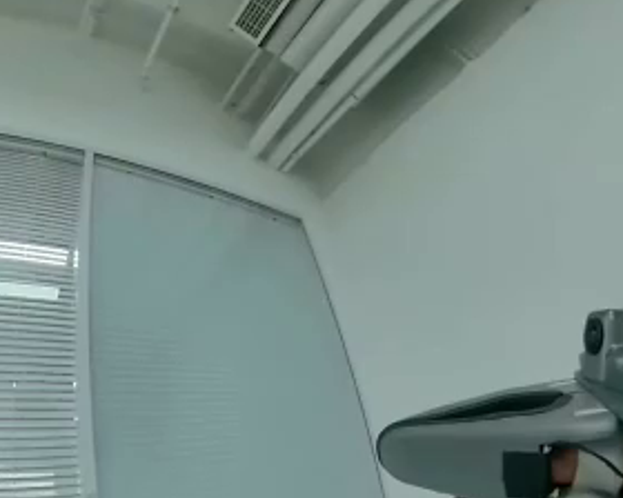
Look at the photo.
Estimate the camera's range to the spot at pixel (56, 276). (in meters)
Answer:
Approximately 0.765 m.
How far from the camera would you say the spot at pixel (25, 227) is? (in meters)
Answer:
Looks like 0.783 m.
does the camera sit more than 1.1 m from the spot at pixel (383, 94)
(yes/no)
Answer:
yes
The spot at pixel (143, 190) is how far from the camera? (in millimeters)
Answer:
Its depth is about 1233 mm.
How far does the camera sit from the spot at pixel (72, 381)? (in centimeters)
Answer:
The camera is 62.3 cm from the spot at pixel (72, 381).
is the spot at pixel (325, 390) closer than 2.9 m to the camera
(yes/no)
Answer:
yes
